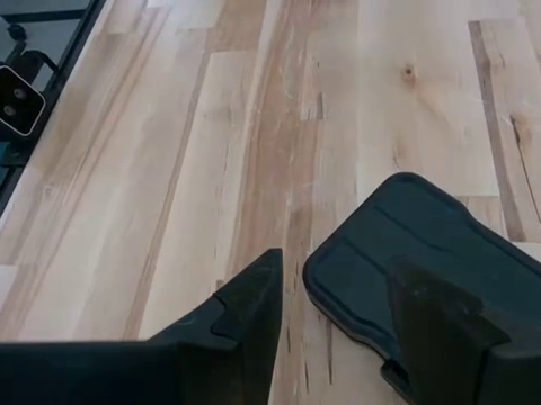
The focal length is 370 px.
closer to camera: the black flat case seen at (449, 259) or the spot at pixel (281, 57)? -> black flat case seen at (449, 259)
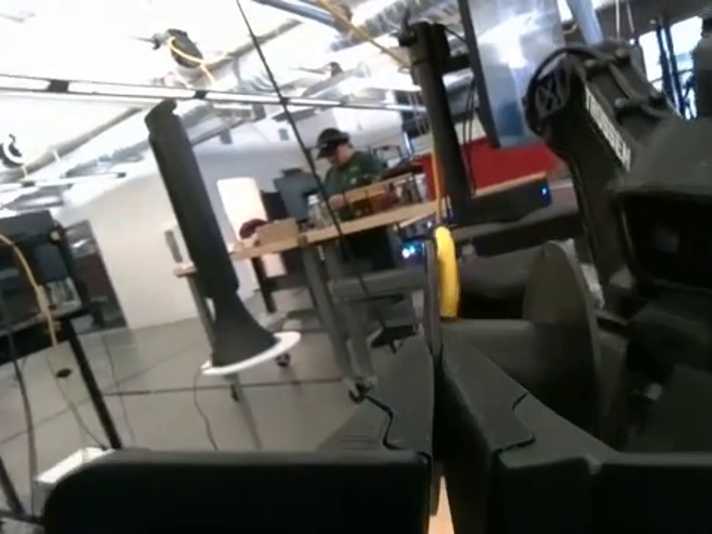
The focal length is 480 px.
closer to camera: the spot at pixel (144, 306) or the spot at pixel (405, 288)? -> spot at pixel (405, 288)
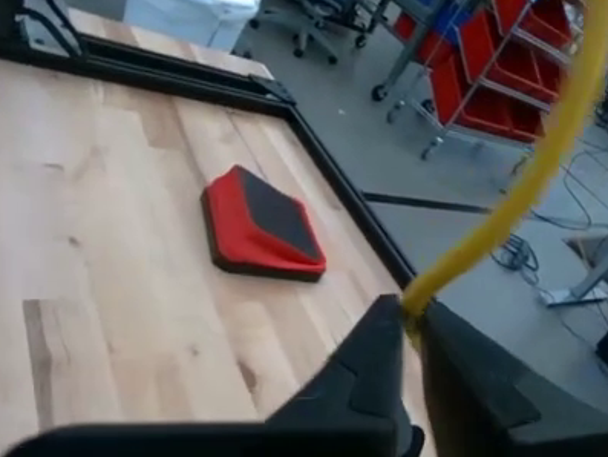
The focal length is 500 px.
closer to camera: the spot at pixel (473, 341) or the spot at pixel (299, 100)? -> spot at pixel (473, 341)
